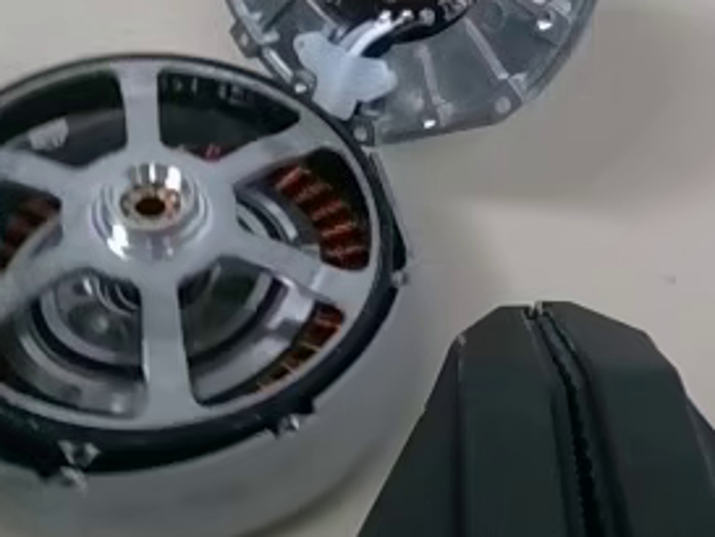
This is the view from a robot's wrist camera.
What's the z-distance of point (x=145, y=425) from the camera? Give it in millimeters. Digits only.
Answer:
156
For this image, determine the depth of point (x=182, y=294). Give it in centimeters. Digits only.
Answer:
17
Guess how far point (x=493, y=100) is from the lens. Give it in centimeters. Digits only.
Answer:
19
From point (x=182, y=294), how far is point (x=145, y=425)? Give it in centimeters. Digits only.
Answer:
2
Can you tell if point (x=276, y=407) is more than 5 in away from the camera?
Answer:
yes
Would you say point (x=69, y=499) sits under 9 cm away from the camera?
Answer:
no
